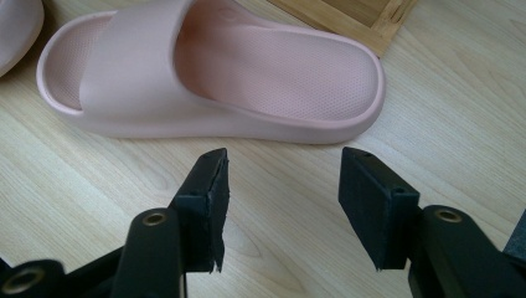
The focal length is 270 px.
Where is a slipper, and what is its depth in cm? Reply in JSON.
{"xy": [165, 68], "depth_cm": 14.9}
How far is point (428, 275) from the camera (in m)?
0.062
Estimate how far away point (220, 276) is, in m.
0.199
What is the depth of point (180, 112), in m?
0.177
